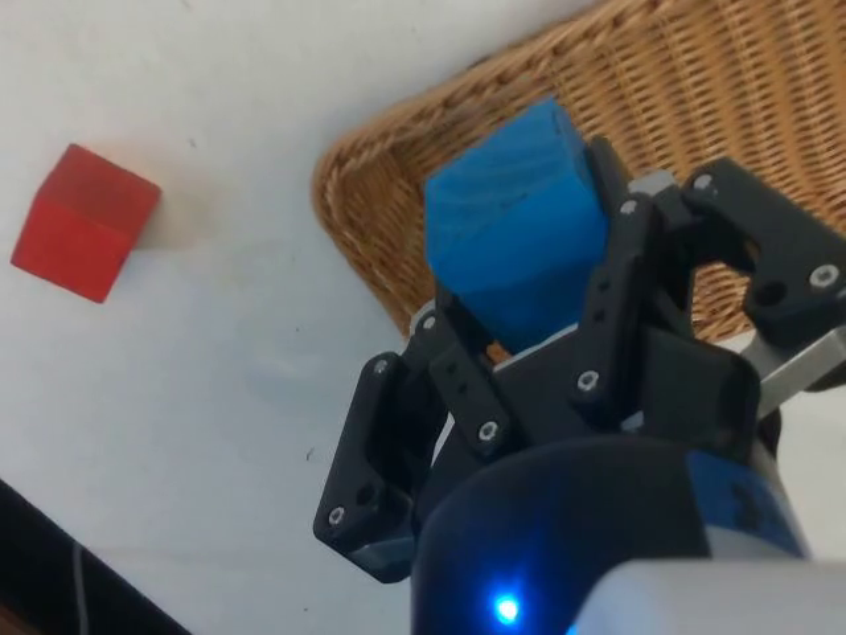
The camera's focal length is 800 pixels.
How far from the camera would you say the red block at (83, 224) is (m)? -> 0.385 m
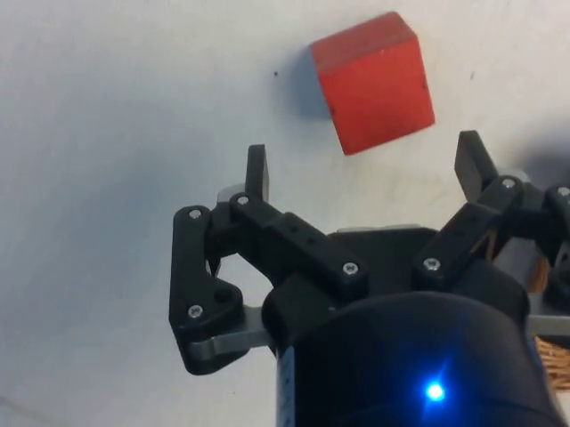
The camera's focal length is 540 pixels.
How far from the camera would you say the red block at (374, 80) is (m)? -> 0.268 m
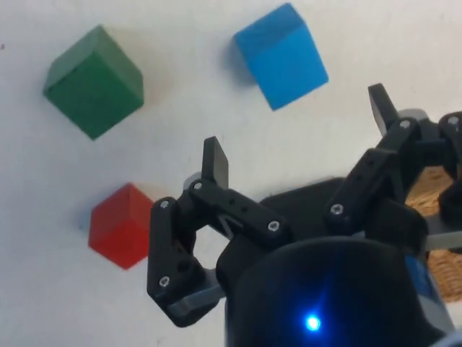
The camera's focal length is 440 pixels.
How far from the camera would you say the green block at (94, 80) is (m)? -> 0.300 m
